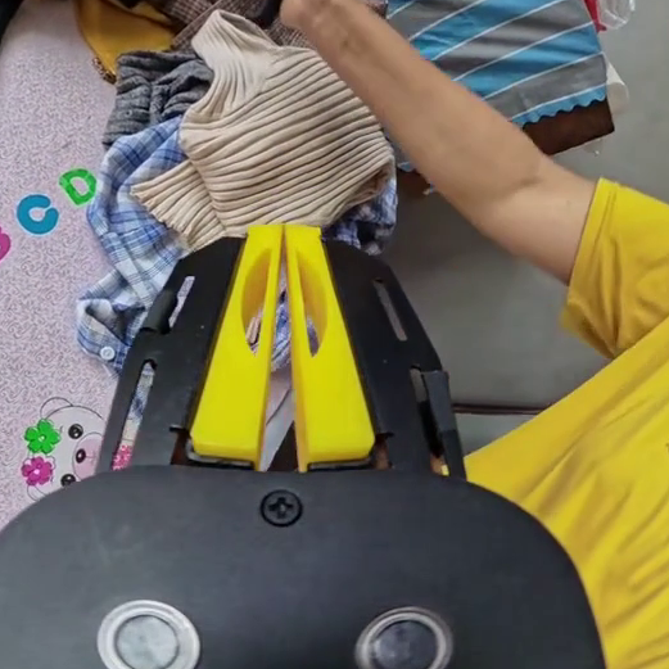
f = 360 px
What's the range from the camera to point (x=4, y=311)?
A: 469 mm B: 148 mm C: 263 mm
C
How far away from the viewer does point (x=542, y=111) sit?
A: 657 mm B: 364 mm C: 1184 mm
A
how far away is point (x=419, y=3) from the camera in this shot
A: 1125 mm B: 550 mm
B
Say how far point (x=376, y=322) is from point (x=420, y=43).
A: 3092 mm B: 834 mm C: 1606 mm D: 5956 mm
B
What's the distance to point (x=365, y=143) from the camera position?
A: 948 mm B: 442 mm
B
